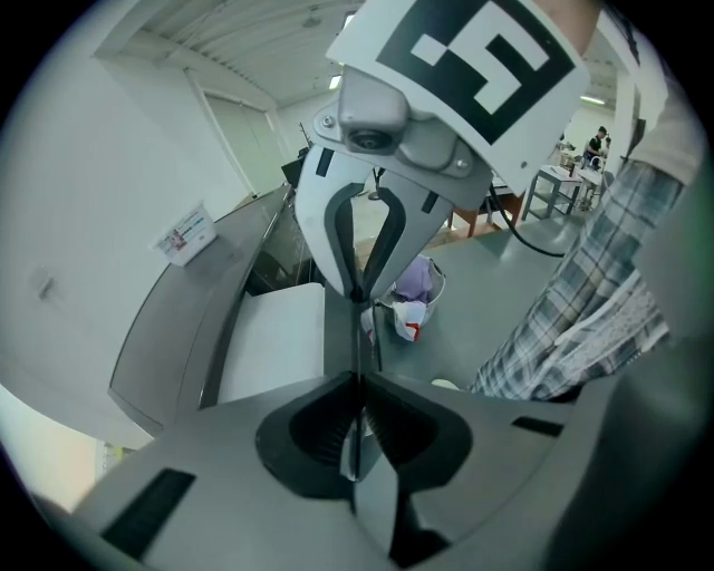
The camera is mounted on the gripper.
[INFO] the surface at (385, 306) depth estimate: 76.0 centimeters
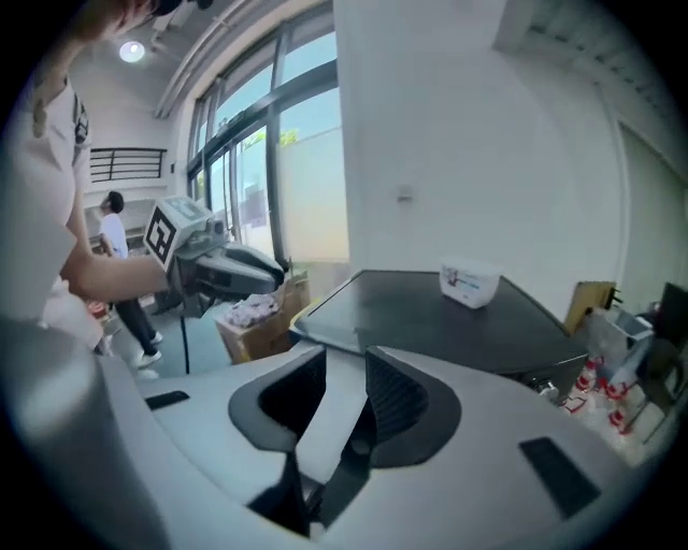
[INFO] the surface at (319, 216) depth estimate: 154.6 centimeters
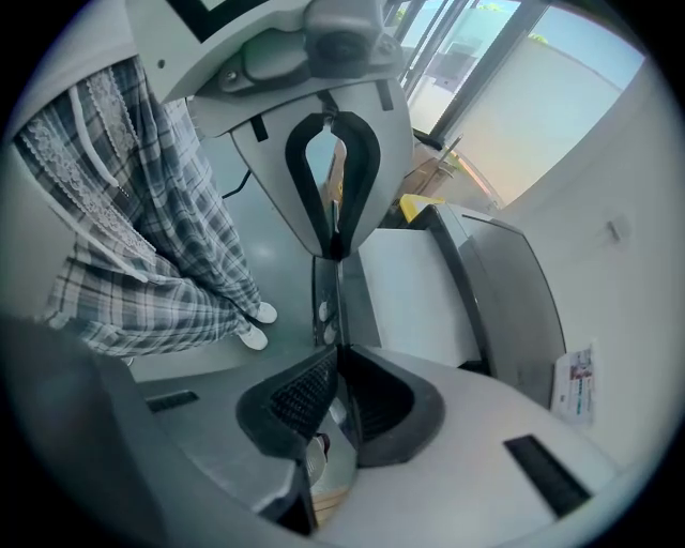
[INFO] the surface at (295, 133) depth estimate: 6.7 centimeters
